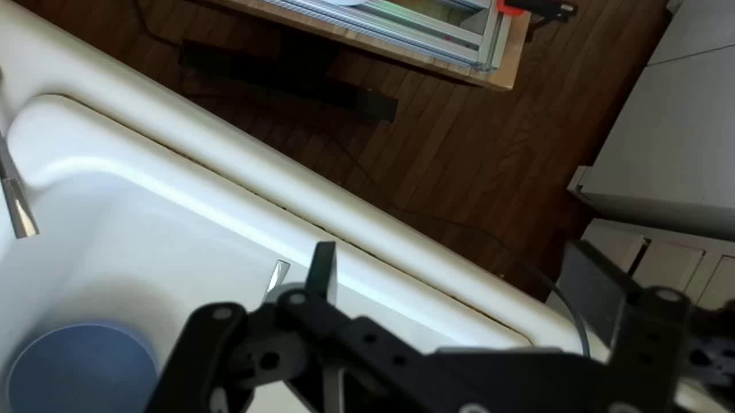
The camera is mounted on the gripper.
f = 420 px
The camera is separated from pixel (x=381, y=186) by 1.4 m.
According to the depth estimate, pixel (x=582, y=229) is 1.6 m from the camera.
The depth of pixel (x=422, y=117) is 1.4 m.
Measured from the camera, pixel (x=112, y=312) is 0.6 m away.
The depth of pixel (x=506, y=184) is 1.5 m.
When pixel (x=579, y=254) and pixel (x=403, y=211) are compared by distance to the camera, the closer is pixel (x=579, y=254).
